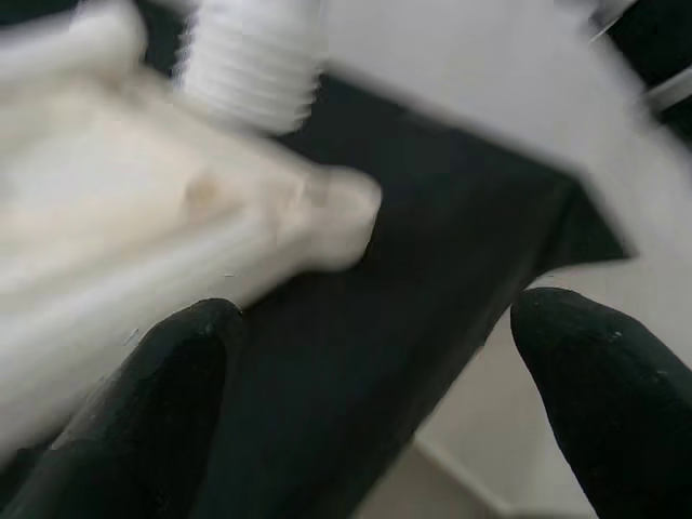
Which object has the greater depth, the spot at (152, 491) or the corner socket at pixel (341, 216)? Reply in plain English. The corner socket at pixel (341, 216), I'd say.
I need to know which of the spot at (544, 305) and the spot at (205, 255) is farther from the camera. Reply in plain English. That would be the spot at (205, 255).
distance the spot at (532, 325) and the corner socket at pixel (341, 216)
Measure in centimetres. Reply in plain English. ~21.2 cm
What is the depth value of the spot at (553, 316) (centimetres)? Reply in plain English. 8.7 cm or so.
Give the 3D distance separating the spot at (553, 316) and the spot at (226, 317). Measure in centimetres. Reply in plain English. Roughly 6.6 cm in a straight line.
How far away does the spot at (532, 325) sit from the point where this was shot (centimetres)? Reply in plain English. The depth is 9.2 cm.
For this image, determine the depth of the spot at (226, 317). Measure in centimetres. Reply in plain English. About 9.1 cm.
